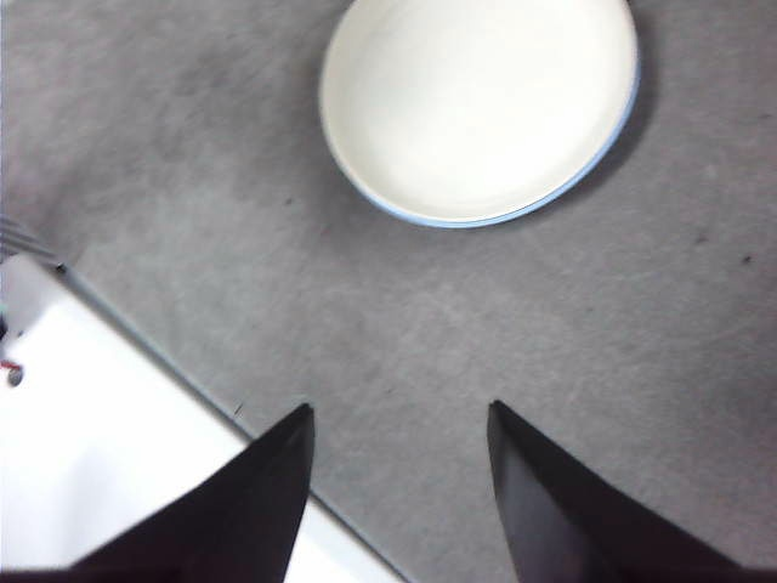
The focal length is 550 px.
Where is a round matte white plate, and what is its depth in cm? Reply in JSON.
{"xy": [468, 109], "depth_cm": 37.1}
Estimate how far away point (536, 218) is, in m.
0.343
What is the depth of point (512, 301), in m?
0.335
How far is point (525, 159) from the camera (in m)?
0.347
